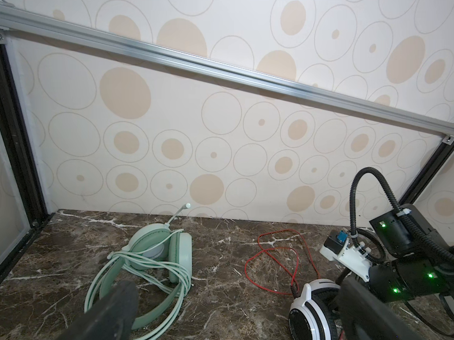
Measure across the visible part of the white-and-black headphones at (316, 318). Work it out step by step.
Real span ≈ 8.9 cm
Opposite edges: (288, 318), (333, 319)
Apparent span = √((333 - 288)² + (319 - 318)²) = 45 px
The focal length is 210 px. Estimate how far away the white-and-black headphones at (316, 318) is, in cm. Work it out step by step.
Depth = focal length × real span / apparent span = 210 × 8.9 / 45 = 41.5 cm
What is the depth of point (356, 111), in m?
0.556
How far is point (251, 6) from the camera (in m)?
0.428
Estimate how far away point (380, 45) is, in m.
0.512
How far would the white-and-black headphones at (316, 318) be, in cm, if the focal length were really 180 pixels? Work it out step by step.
Depth = focal length × real span / apparent span = 180 × 8.9 / 45 = 35.6 cm
